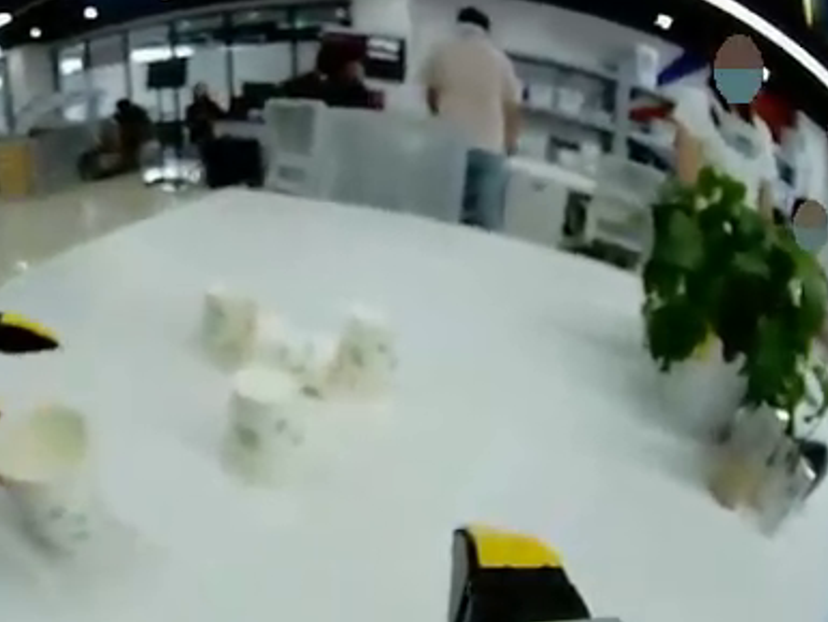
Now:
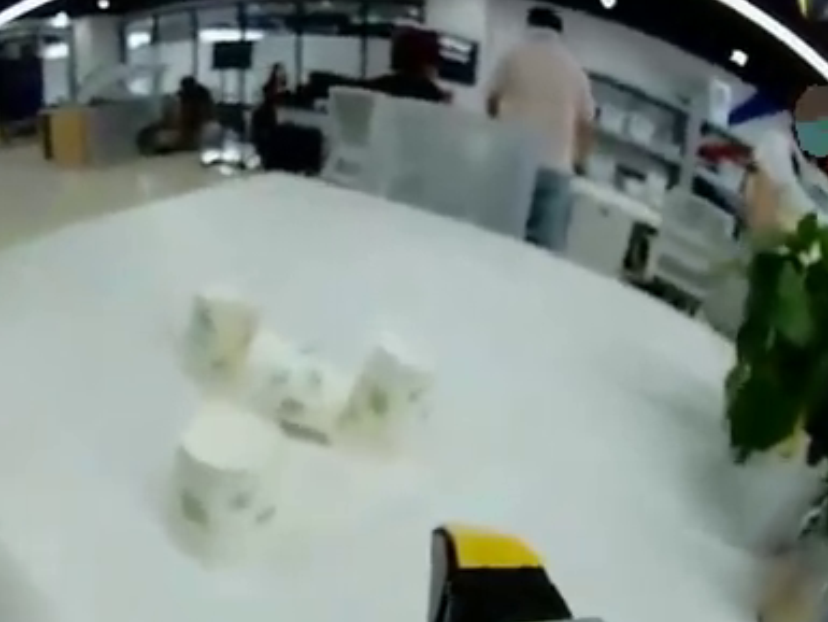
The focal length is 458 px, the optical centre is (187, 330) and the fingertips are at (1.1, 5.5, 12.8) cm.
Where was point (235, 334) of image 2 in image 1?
[242, 321]
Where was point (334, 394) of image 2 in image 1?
[323, 358]
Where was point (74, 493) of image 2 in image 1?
[142, 452]
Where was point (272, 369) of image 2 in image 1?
[276, 344]
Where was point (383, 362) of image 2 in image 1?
[356, 326]
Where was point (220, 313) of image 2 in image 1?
[229, 305]
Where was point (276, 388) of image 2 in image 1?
[282, 358]
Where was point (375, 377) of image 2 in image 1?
[352, 339]
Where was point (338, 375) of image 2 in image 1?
[326, 342]
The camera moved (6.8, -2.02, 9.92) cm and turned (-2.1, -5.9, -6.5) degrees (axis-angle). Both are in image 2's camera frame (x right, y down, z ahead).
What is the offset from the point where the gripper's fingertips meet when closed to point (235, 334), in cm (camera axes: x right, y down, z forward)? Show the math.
Same point in image 1: (242, 321)
Lens distortion: small
Corrected for the turn = (242, 321) rotated by (2.1, 5.9, 6.5) degrees = (292, 313)
Parallax in x = 292 - 235 = 57 px
Pixels from centre = 292 - 187 = 105 px
Depth = (focal length · move right - pixels from centre · move ahead) / parallax = (458 · 6.8 - 105 · 9.92) / 57 = (3114.4 - 1041.6) / 57 = 2072.8 / 57 = 36.4 cm
Right of the camera = (x - centre x) · depth / focal length = (235 - 187) · 36.4 / 458 = 3.8 cm
Down from the camera = (y - centre y) · depth / focal length = (334 - 330) · 36.4 / 458 = 0.3 cm
Offset = (right, down, depth) - fingertips = (3.8, 0.3, 36.4) - (1.1, 5.5, 12.8) = (2.7, -5.2, 23.6) cm
If I closed now, would that point be between the fingertips? no
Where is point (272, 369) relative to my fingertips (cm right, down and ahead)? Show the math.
Same point in image 1: (276, 344)
Lens distortion: small
Corrected for the turn = (276, 344) rotated by (2.1, 5.9, 6.5) degrees = (325, 340)
Parallax in x = 325 - 272 = 53 px
Pixels from centre = 325 - 187 = 138 px
Depth = (focal length · move right - pixels from centre · move ahead) / parallax = (458 · 6.8 - 138 · 9.92) / 53 = (3114.4 - 1368.96) / 53 = 1745.44 / 53 = 32.9 cm
Right of the camera = (x - centre x) · depth / focal length = (272 - 187) · 32.9 / 458 = 6.1 cm
Down from the camera = (y - centre y) · depth / focal length = (369 - 330) · 32.9 / 458 = 2.8 cm
Offset = (right, down, depth) - fingertips = (6.1, 2.8, 32.9) - (1.1, 5.5, 12.8) = (5.0, -2.7, 20.1) cm
If I closed now, would that point be between the fingertips? no
